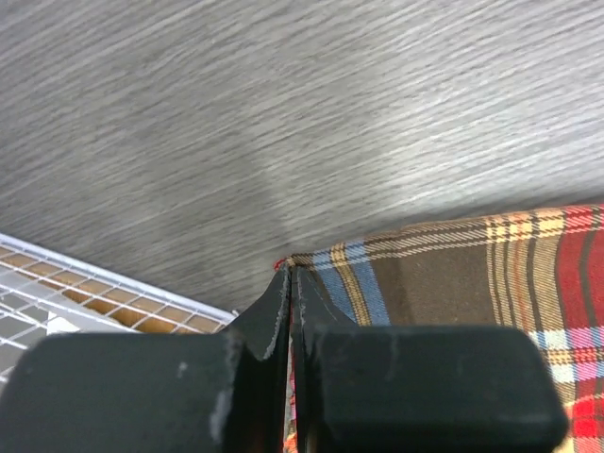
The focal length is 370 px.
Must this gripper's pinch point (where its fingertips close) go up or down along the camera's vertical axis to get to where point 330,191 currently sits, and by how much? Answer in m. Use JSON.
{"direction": "up", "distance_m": 0.033}

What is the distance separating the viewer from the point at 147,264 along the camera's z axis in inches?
6.63

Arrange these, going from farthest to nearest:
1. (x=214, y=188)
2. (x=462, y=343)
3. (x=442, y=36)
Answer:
(x=214, y=188)
(x=442, y=36)
(x=462, y=343)

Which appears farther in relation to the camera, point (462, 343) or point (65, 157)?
point (65, 157)

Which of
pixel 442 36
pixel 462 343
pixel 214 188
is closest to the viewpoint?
pixel 462 343

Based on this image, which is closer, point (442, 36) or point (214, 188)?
point (442, 36)

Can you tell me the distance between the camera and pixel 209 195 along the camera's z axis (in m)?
0.157

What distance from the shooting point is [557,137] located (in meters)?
0.129

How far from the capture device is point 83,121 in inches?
6.38

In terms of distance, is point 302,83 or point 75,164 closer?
point 302,83

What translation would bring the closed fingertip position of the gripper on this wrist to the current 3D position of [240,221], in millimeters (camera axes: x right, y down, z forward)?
(-23, -21, 7)

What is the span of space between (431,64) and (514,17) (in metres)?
0.030

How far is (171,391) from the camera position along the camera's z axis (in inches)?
1.22

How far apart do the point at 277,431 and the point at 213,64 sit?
13.3cm

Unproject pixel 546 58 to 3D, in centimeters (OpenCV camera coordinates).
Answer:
(8.4, -5.8, 12.6)

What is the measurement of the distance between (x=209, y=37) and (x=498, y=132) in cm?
11.6

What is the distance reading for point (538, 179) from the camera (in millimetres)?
133

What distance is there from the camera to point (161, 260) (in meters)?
0.167

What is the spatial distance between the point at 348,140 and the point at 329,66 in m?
0.028

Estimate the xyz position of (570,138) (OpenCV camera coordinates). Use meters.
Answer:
(0.094, -0.032, 0.129)

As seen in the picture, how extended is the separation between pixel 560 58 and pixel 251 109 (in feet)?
0.365

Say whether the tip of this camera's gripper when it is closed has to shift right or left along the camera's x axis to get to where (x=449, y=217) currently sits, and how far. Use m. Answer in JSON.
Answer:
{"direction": "right", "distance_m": 0.059}

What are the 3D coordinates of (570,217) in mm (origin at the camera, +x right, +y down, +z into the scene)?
(92, -4, 126)

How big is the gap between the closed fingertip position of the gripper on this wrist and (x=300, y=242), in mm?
13

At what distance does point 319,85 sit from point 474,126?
5.9 centimetres

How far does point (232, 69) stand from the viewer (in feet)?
0.480

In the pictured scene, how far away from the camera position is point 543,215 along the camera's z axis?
0.127 m
